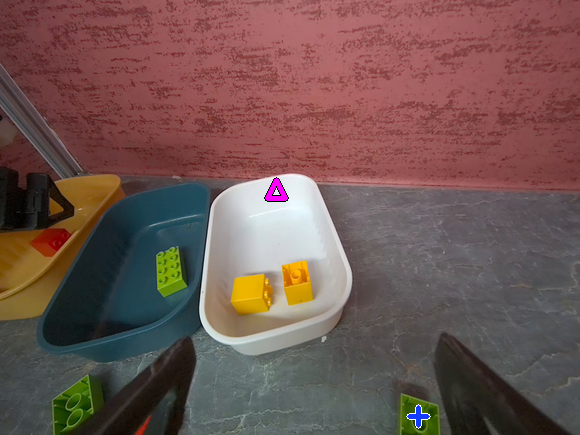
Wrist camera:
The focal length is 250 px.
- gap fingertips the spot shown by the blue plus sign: 7.5 inches
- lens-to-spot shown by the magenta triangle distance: 16.4 inches
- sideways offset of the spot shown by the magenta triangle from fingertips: 2.2 inches left
